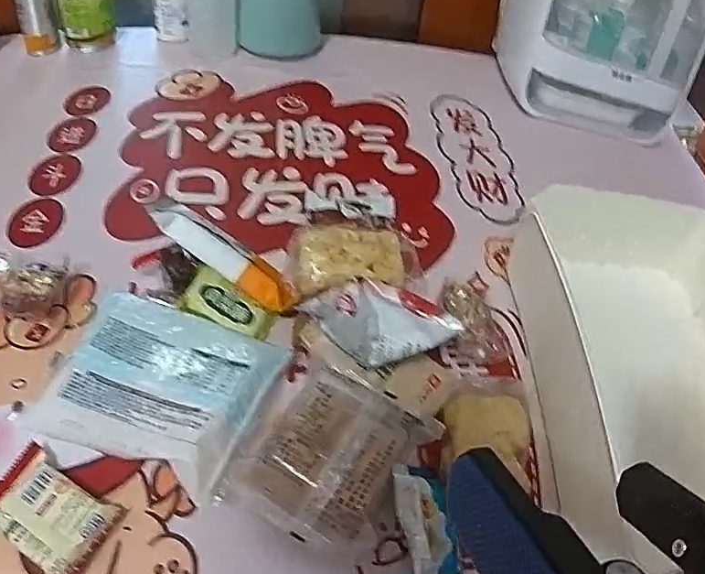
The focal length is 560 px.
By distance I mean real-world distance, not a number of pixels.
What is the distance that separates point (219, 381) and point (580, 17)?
0.579m

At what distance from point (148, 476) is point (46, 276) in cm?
16.8

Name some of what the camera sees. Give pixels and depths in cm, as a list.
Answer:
- barcode packet (51, 521): 28.0 cm
- bin (559, 306): 39.1 cm

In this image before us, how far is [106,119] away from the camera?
1.789ft

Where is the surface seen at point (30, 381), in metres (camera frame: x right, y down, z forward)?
(-0.226, 0.069, 0.348)

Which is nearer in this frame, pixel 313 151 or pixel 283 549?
pixel 283 549

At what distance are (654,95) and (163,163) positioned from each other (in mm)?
603

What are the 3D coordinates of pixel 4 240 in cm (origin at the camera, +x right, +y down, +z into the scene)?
(-30.1, -4.3, 42.2)

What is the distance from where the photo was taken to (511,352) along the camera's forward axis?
17.53 inches

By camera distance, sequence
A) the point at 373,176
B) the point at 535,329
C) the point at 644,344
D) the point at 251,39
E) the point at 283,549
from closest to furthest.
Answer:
the point at 283,549 → the point at 535,329 → the point at 644,344 → the point at 373,176 → the point at 251,39

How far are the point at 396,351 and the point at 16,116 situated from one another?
0.494m

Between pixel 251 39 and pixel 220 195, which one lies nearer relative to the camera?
pixel 220 195

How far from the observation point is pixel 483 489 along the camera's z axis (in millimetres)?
105

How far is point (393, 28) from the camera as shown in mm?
781

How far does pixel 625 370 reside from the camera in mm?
453

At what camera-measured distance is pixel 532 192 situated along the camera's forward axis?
0.581m

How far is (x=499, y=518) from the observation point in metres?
0.097

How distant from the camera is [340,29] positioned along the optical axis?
0.789 meters
